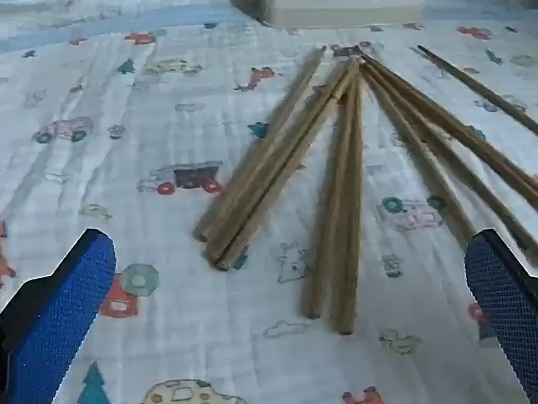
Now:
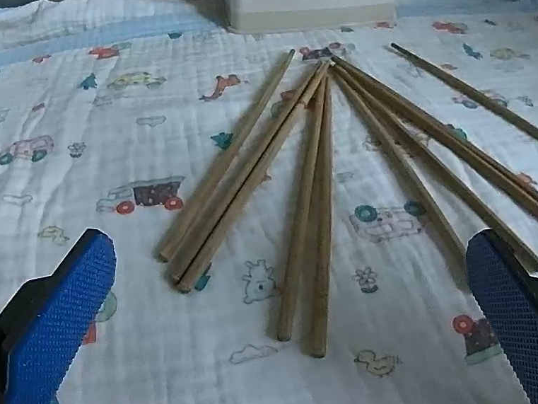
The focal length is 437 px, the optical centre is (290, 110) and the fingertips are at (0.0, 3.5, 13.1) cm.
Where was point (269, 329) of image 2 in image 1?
[302, 307]
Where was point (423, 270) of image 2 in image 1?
[443, 260]
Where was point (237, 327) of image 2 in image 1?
[272, 304]
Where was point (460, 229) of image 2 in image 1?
[478, 223]
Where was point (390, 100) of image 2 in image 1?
[416, 99]
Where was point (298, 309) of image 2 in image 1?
[329, 290]
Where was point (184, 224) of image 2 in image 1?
[223, 207]
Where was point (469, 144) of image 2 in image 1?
[488, 146]
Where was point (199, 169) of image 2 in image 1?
[237, 155]
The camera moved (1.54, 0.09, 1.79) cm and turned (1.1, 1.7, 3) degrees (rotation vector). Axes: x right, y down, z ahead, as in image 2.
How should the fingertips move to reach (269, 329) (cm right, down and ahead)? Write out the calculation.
Same point in image 1: (302, 307)
Lens distortion: too large to triangulate
Depth by eye ≈ 19.1 cm
Right of the camera ≈ -1.0 cm
Down from the camera ≈ 10.5 cm
From the fingertips = (right, down, depth) - fingertips = (-1.0, 10.5, 19.1) - (0.0, 3.5, 13.1) = (-1.0, 7.0, 6.0) cm
Between the fingers? no
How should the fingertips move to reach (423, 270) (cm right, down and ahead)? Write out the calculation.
Same point in image 1: (443, 260)
Lens distortion: too large to triangulate
Depth by eye ≈ 21.9 cm
Right of the camera ≈ 7.2 cm
Down from the camera ≈ 8.7 cm
From the fingertips = (right, down, depth) - fingertips = (7.2, 8.7, 21.9) - (0.0, 3.5, 13.1) = (7.2, 5.2, 8.8) cm
Between the fingers? no
